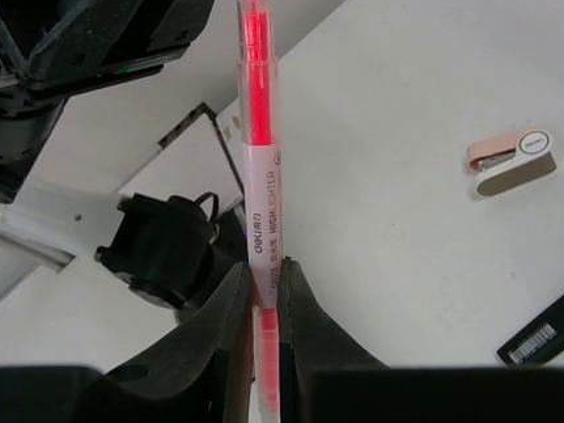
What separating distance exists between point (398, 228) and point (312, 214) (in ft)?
0.33

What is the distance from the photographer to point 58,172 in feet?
2.44

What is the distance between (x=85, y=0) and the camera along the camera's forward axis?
122 millimetres

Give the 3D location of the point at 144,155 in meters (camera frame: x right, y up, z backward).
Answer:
(-0.202, 0.083, -0.762)

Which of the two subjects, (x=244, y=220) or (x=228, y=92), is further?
(x=228, y=92)

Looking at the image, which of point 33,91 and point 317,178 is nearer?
point 33,91

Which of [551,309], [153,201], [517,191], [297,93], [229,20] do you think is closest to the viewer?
[551,309]

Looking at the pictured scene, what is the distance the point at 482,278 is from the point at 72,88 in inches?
12.55

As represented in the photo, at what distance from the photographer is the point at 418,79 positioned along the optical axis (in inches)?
20.14

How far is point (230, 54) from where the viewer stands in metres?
0.69

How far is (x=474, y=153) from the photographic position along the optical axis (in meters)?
0.41

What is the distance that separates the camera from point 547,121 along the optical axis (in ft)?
1.33

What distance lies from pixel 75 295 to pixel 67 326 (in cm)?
4.5

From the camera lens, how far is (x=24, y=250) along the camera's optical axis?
74.6cm

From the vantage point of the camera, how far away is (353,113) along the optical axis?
0.55 meters

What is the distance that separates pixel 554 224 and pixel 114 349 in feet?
1.58

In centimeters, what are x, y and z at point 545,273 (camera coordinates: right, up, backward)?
(18.2, -4.3, -35.4)

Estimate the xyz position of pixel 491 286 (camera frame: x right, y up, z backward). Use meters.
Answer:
(0.152, -0.054, -0.373)

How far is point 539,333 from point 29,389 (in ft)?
1.15

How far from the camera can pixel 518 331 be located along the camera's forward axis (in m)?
0.35

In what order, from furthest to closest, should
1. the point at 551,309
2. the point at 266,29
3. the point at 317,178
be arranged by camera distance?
the point at 317,178 → the point at 551,309 → the point at 266,29

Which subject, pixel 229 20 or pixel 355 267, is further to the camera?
pixel 229 20

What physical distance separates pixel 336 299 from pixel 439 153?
0.512 ft
